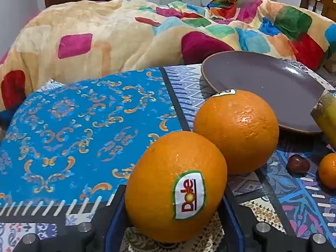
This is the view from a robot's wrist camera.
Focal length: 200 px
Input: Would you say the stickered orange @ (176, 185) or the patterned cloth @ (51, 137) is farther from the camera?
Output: the patterned cloth
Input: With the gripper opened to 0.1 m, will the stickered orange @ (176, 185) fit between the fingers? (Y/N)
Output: Y
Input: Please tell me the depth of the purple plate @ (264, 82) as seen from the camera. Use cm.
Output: 25.6 cm
